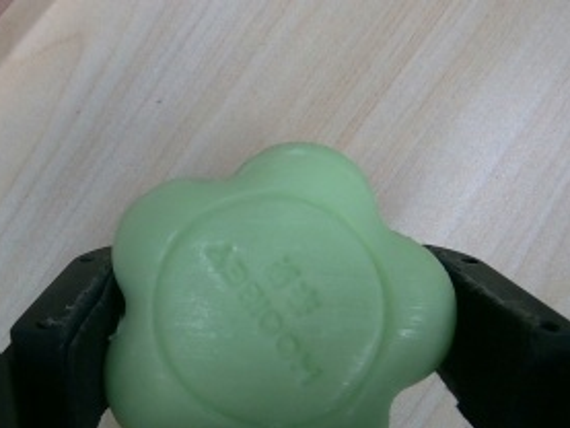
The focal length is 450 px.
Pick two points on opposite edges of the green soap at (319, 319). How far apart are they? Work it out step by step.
Actual size ≈ 5.6 cm
Opposite edges: (126, 307), (450, 328)
Apparent size = √((450 − 126)² + (328 − 307)²) = 325 px
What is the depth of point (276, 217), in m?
0.072
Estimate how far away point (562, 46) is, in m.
0.138
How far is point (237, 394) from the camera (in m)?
0.070
